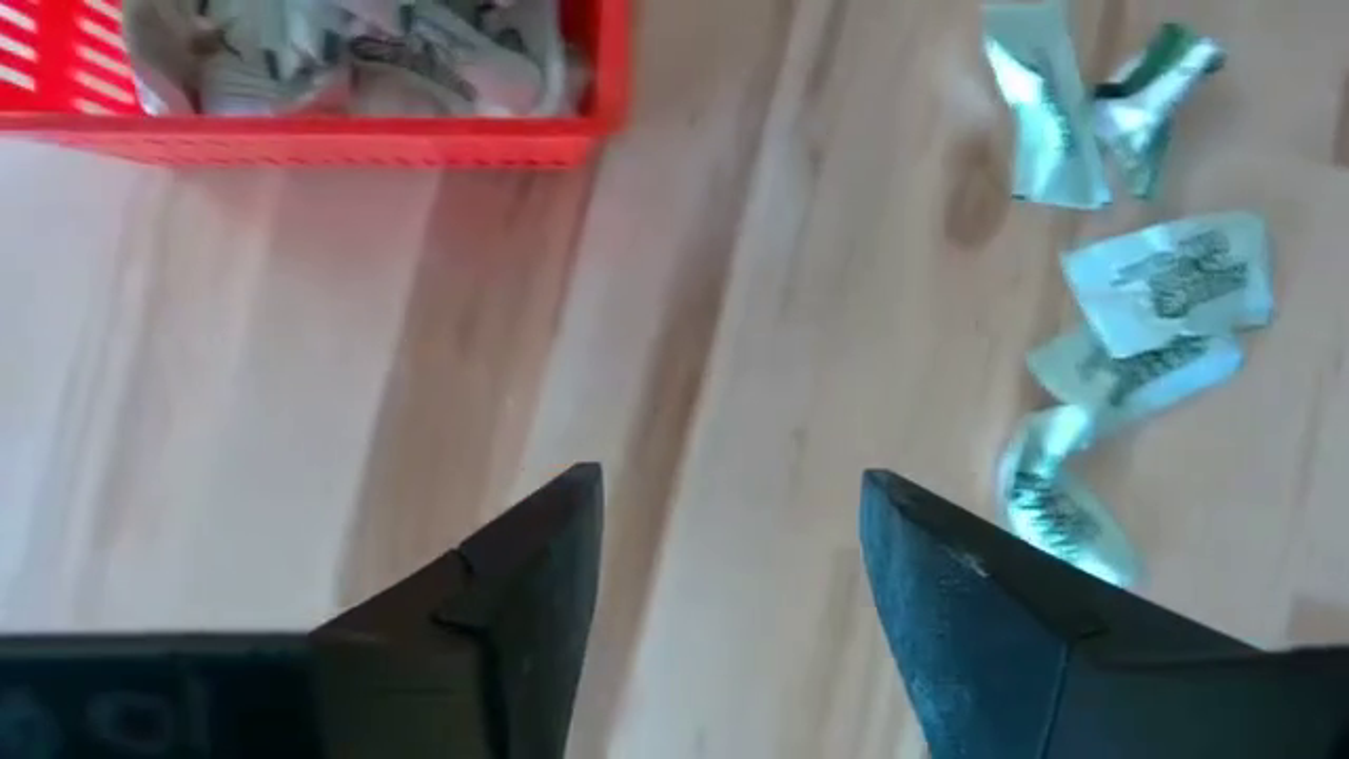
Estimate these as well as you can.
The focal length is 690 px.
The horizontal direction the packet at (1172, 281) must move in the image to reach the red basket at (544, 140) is left.
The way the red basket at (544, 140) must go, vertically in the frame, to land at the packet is down.
